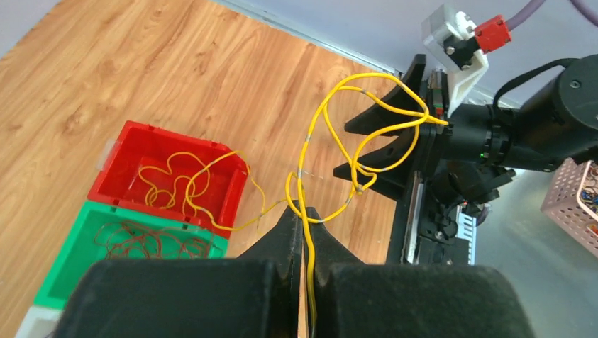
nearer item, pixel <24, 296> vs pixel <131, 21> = pixel <24, 296>
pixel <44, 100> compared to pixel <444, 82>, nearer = pixel <444, 82>
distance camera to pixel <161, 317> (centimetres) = 3.1
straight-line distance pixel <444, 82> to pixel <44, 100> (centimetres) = 57.7
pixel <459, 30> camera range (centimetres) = 22.3
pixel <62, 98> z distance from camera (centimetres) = 49.6
